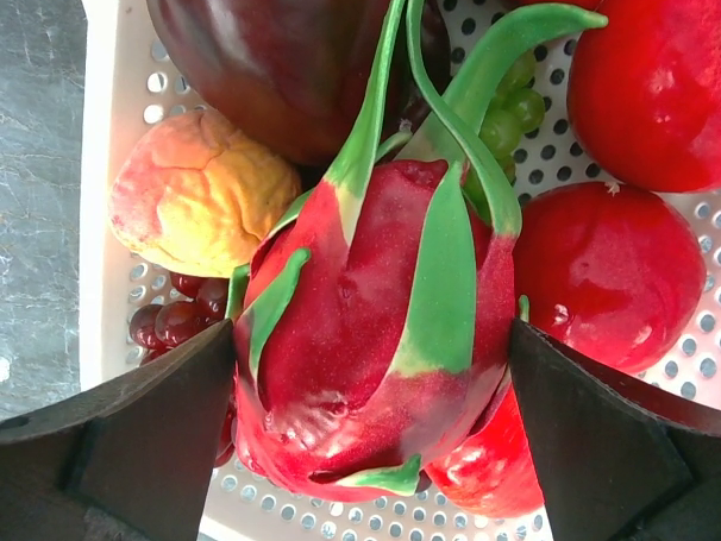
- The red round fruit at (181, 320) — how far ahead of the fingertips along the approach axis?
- It's 1.1 inches.
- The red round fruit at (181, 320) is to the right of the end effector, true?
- No.
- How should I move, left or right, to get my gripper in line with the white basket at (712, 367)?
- I'd say right.
